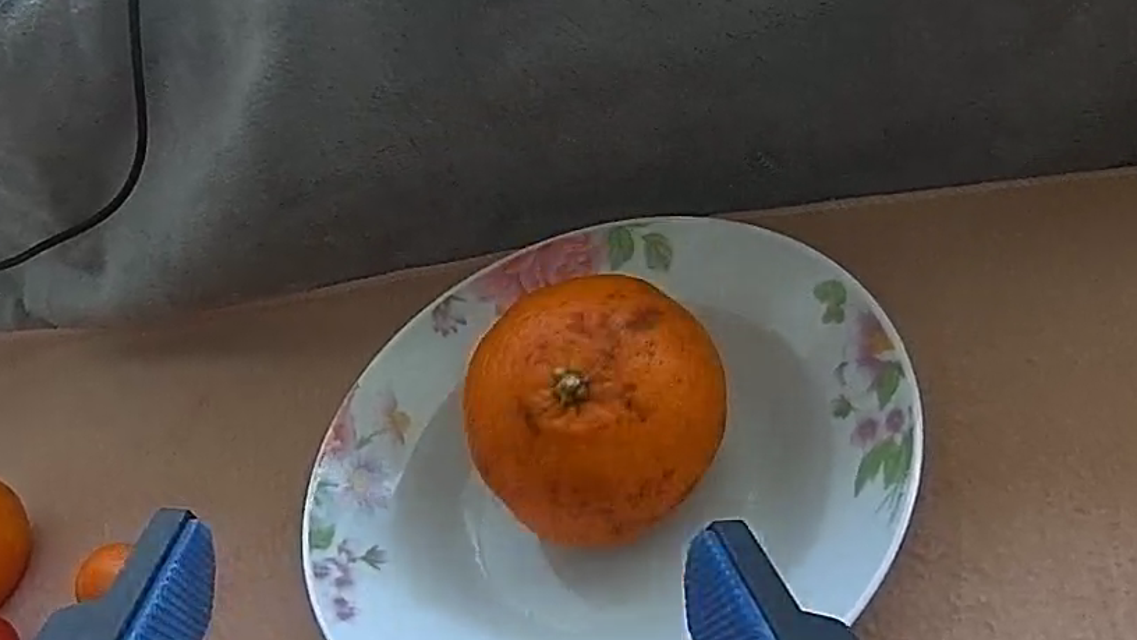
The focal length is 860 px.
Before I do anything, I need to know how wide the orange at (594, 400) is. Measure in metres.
About 0.072 m, judging by the image.

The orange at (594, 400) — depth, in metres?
It's 0.215 m away.

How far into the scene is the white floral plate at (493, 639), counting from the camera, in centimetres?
Estimated at 22.4 cm.

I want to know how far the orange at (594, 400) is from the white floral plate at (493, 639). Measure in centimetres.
Roughly 7.2 cm.

